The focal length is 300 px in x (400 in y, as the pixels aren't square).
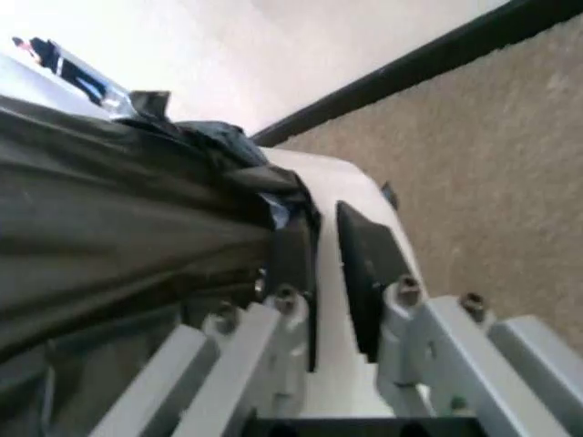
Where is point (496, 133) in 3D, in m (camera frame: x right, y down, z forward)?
(0.280, -0.087, 0.393)

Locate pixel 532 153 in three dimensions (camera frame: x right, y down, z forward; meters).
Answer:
(0.299, -0.061, 0.356)

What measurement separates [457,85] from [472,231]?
18.0 centimetres

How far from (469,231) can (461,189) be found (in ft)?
0.159

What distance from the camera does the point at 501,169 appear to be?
0.377 metres

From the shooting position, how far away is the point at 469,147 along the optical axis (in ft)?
1.362

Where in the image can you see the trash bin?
(332, 364)

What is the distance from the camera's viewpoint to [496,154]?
386 mm

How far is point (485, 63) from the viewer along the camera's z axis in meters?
0.425

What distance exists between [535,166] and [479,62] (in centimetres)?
15.1

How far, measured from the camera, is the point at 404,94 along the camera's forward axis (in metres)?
0.520

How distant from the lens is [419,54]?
18.11 inches

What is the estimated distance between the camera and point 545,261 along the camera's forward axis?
322mm

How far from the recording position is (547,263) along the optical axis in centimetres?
32.1

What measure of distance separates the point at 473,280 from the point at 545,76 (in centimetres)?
21.3
